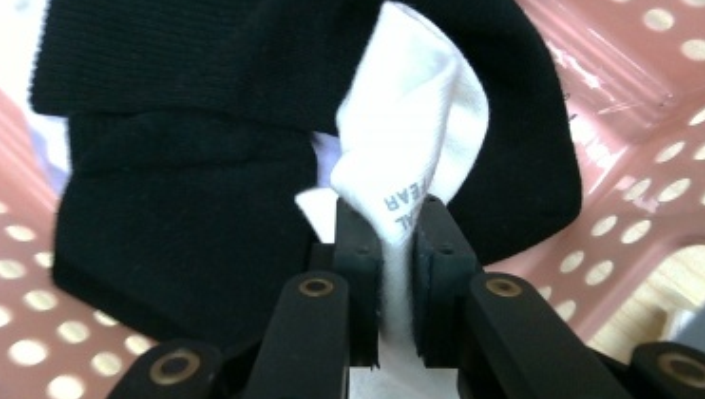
What's the 3D distance the spot at pixel (4, 284) to point (350, 90)? Use a full sentence.
=> The Euclidean distance from the spot at pixel (4, 284) to point (350, 90) measures 123 mm.
Is point (61, 164) nearer the camera than the spot at pixel (4, 284) is?
=> No.
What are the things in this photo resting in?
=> They are in a pink plastic container with rows of holes in its sides.
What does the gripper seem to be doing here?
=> It seems to be picking up or placing a white piece of cloth among other fabric items.
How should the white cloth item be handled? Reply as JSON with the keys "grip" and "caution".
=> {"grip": "pinch the fabric firmly between both jaws", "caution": "lift slowly so it does not drag the dark fabric along"}
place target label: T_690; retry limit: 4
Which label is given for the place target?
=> T_690
Compute the depth of point (299, 71) in camera coordinates. Use a full sentence.
=> Measured from the camera, point (299, 71) is 131 mm away.
